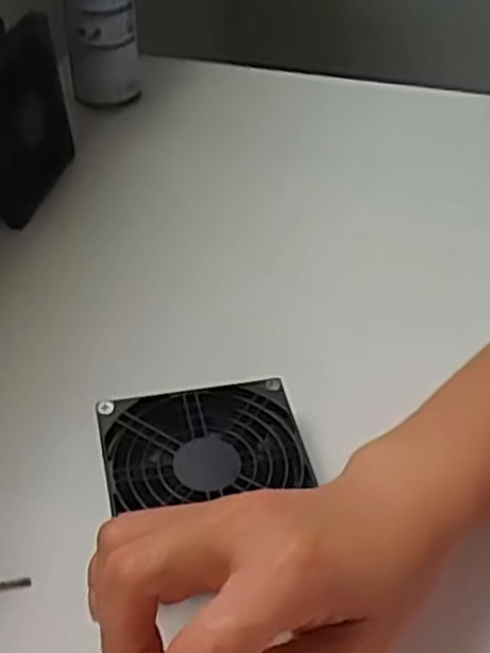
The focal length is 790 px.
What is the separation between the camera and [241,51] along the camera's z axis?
29.94 inches

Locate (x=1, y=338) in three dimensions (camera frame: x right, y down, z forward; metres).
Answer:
(-0.224, 0.011, 0.717)

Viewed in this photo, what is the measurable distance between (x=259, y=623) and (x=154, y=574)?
1.33 inches

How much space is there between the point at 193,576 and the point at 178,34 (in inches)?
24.23

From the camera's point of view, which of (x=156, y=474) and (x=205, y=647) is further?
(x=156, y=474)

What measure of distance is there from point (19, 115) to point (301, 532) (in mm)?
348

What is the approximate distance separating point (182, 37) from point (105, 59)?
0.159 m

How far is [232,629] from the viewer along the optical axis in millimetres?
216

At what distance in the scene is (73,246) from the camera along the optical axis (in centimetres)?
71.7

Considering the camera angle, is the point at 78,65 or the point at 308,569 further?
the point at 78,65

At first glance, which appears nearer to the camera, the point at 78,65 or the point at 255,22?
the point at 78,65

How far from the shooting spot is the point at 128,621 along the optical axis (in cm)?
22.2

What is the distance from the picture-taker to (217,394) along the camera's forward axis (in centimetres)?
37.9

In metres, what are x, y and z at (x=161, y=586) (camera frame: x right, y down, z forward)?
(-0.025, 0.077, 0.223)

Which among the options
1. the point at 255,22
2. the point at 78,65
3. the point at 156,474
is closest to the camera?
the point at 156,474

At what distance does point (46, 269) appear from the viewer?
71.7cm

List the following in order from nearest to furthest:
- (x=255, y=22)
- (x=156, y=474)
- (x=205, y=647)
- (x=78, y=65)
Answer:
(x=205, y=647) → (x=156, y=474) → (x=78, y=65) → (x=255, y=22)

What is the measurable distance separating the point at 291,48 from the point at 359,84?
9.3 centimetres

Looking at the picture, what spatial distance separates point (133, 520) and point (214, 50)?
60.0cm

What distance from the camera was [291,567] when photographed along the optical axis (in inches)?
8.99

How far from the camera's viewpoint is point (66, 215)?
2.283 feet

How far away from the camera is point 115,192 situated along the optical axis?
2.293 feet

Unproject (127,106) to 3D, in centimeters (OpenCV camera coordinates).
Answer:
(-9.4, -17.0, 64.7)
